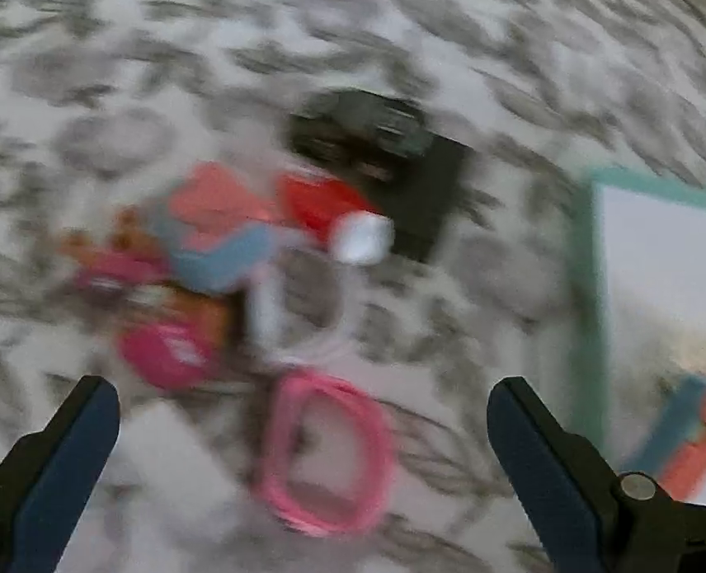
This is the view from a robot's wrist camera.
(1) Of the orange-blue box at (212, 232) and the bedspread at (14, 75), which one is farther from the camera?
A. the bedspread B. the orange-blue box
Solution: A
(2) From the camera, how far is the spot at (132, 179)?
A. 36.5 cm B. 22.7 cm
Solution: B
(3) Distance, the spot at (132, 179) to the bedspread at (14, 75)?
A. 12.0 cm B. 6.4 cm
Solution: A
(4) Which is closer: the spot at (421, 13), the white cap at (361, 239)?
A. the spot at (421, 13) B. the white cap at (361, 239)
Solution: B
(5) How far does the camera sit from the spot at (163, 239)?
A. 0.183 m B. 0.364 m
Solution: A
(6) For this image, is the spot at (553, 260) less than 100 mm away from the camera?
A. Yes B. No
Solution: B
